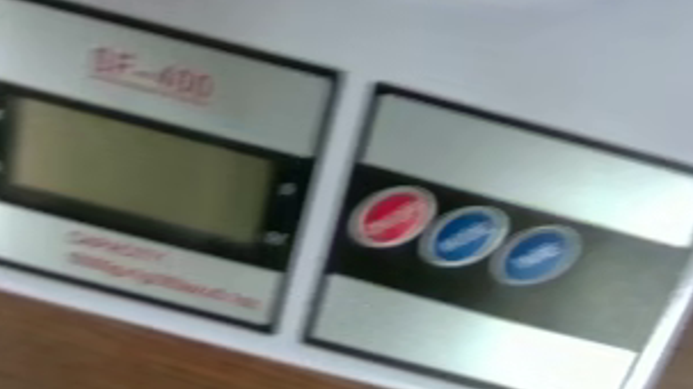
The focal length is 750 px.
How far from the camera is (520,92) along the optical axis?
0.137 m

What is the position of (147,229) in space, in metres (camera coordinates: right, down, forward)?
(-0.040, 0.007, 0.147)

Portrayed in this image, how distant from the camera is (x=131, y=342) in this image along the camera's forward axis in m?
0.170

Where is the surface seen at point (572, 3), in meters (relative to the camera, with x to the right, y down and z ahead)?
(0.038, -0.032, 0.133)

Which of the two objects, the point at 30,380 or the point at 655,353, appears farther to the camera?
the point at 30,380

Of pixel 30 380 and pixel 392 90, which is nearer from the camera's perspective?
pixel 392 90

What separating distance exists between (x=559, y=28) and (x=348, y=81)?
3.7 cm

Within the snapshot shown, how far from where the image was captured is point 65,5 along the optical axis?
13.5 centimetres

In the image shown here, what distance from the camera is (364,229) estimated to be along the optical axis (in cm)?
14.6

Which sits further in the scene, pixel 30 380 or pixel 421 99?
pixel 30 380

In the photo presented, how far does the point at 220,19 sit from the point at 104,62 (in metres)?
0.024

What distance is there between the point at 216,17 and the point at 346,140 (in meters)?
0.032

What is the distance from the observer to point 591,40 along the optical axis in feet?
0.442

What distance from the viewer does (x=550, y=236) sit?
14.5 cm

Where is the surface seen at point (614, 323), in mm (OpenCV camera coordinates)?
(53, 26, 150)

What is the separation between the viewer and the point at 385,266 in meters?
0.148

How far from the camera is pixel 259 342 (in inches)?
6.06

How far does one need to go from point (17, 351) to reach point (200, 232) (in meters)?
0.062

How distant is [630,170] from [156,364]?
4.37 inches

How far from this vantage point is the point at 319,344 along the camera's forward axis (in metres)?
0.154

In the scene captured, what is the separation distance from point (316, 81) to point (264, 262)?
1.48 inches
